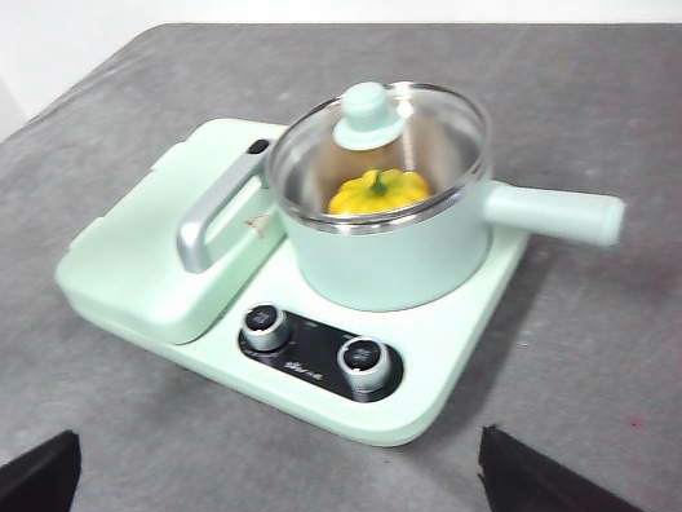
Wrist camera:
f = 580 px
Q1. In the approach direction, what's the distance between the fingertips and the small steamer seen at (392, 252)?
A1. Roughly 27.3 cm

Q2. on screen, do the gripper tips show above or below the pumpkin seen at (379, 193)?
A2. Below

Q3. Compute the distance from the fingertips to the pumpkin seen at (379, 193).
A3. Roughly 35.2 cm

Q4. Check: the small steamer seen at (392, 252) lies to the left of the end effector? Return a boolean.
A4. False

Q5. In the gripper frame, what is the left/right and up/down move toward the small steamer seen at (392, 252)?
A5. Right 7.5 cm, down 3.4 cm

